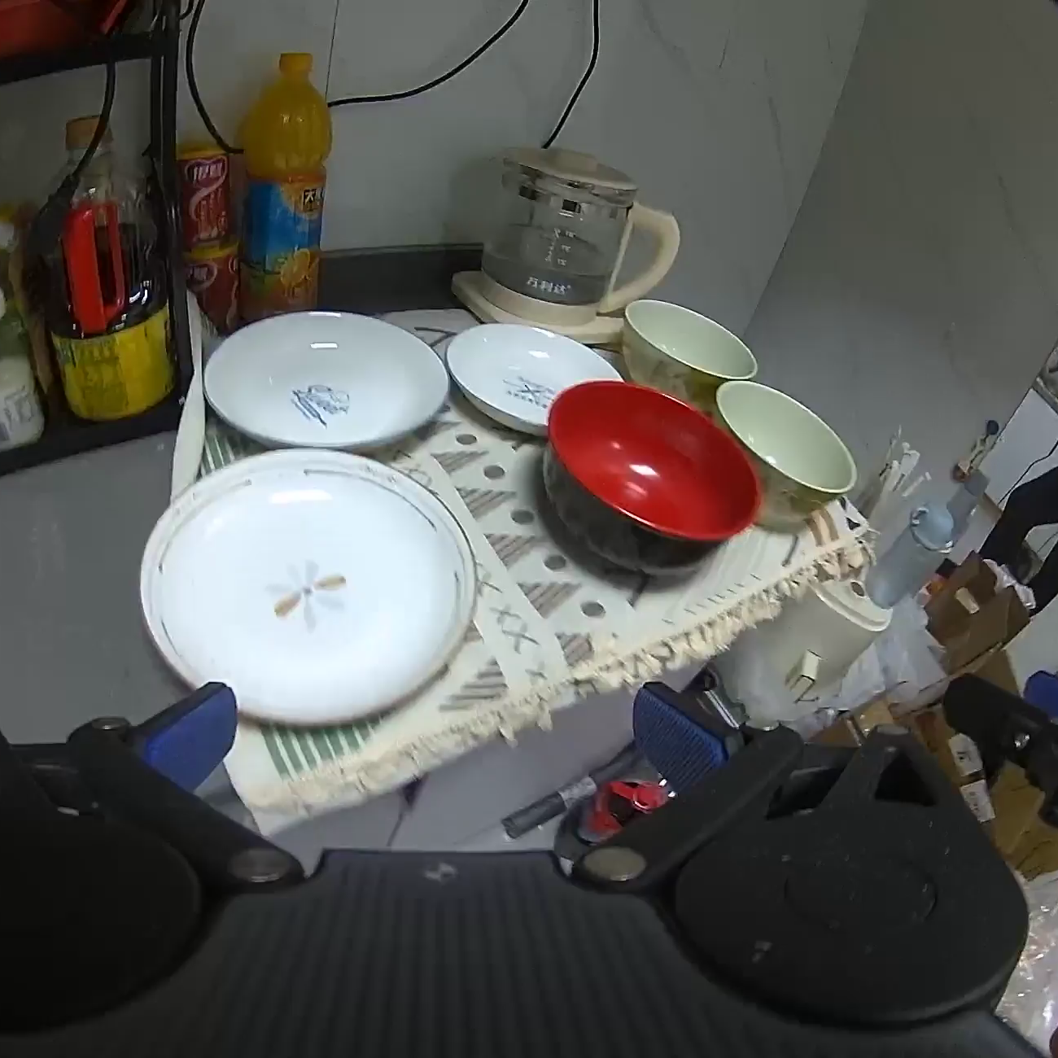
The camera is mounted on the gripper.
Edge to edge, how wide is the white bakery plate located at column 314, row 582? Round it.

8in

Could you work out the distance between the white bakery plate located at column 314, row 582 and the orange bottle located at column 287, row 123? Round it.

16in

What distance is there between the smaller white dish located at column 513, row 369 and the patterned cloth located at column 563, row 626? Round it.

12in

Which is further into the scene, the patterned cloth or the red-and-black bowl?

the red-and-black bowl

